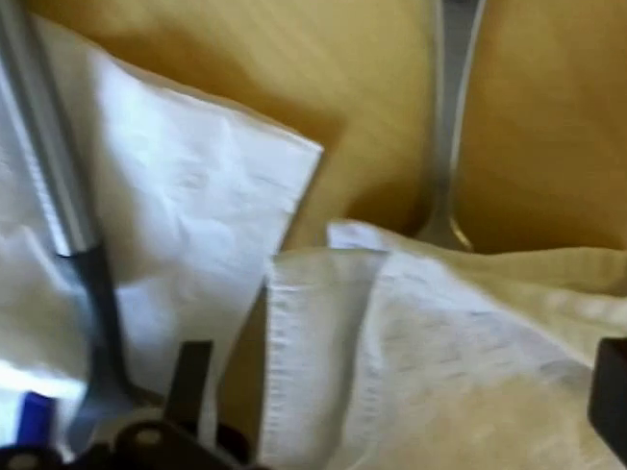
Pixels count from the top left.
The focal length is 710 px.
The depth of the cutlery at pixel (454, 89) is 263 millimeters.
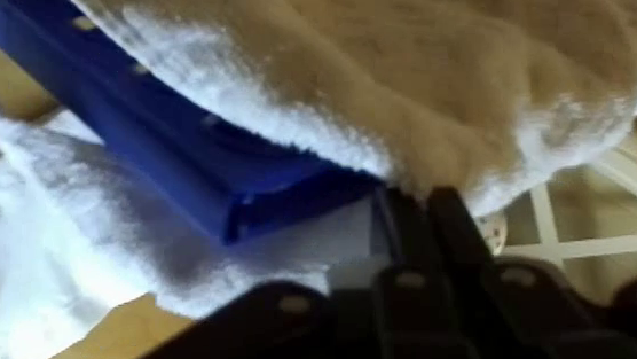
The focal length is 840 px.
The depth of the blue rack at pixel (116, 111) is 185 millimeters.
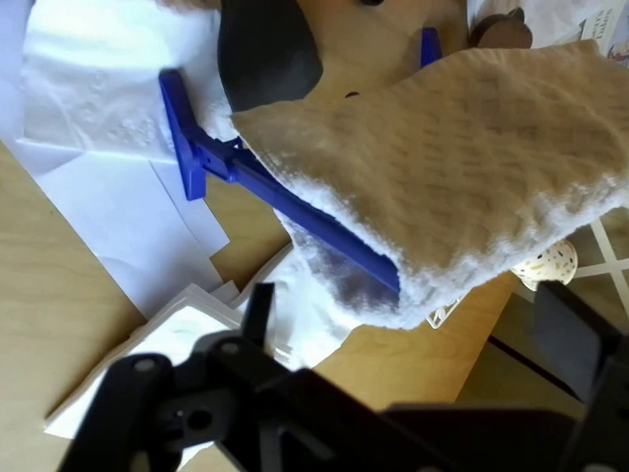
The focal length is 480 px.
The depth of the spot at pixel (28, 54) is 290 millimeters.
